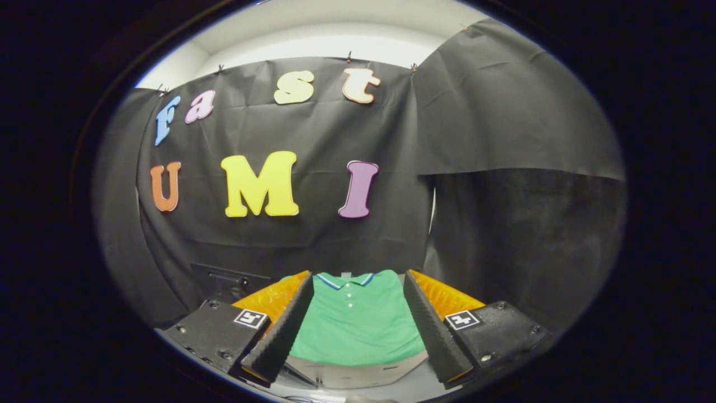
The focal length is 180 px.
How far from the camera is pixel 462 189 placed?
1.991 feet

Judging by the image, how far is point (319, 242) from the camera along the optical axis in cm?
77.6

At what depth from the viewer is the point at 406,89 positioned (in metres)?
0.69

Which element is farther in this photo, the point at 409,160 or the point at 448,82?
the point at 409,160

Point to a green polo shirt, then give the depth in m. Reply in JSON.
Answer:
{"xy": [358, 322], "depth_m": 0.289}

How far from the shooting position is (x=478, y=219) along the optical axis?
1.772 feet

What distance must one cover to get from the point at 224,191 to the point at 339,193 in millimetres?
531

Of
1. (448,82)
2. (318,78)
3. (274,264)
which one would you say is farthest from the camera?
(274,264)

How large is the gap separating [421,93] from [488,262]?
85.8 centimetres

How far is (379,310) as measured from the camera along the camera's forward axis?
32.7cm

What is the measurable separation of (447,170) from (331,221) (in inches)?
20.71

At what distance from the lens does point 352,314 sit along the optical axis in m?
0.32

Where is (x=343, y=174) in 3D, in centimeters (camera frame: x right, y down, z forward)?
(-8.2, -13.5, 73.3)

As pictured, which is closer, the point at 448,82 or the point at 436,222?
the point at 448,82

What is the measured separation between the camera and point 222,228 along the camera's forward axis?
65.2 cm

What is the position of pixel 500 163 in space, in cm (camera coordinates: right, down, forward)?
(36.4, -12.0, 36.0)

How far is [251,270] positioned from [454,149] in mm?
1083

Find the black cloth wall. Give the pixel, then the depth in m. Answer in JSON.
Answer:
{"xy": [313, 235], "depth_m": 0.763}

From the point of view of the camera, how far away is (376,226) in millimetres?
816
